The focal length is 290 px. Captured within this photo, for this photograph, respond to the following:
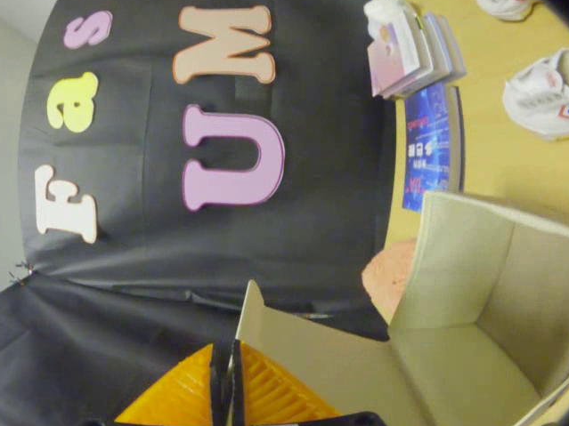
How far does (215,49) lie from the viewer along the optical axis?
0.764 meters

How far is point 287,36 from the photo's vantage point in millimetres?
765

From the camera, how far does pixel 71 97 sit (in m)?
0.769

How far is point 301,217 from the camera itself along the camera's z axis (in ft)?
2.846

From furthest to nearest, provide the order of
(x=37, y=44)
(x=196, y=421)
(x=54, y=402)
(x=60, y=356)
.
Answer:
(x=37, y=44) → (x=60, y=356) → (x=54, y=402) → (x=196, y=421)

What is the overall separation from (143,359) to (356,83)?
3.544ft

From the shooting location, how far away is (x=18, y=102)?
74.6 centimetres

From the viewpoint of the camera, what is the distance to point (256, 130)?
820 millimetres

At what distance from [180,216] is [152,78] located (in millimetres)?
529

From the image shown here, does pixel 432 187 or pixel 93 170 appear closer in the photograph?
pixel 432 187

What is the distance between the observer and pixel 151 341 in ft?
2.188

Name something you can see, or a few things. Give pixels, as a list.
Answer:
- box lid (314, 355)
- storage box (506, 319)

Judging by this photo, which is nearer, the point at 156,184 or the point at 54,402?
the point at 54,402

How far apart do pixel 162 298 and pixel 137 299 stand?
87 mm

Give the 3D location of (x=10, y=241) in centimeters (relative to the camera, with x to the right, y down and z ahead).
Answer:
(-117.5, 12.0, 84.8)

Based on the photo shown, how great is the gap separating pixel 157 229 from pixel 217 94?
523 mm

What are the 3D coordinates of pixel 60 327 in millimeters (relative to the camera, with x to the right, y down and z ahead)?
(-660, 398, 625)

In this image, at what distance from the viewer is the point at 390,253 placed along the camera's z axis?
0.548m
